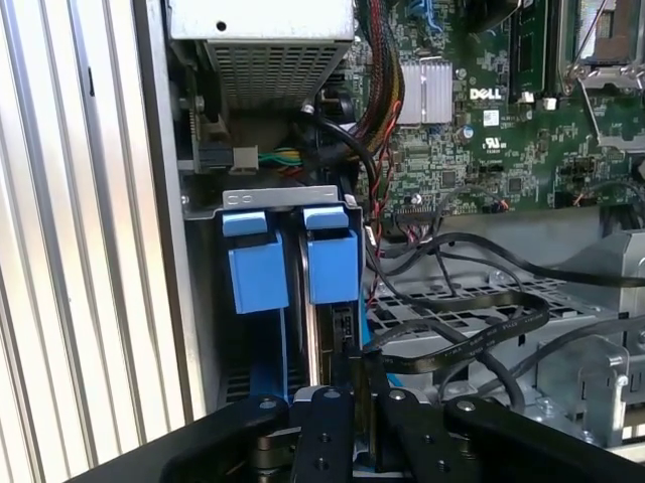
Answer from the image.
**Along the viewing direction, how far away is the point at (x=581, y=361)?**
8.6 in

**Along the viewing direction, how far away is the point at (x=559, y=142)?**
12.7 in

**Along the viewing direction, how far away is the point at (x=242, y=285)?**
6.1 in

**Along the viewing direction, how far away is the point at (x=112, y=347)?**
12.0 in

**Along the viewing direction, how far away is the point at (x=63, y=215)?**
11.2 in

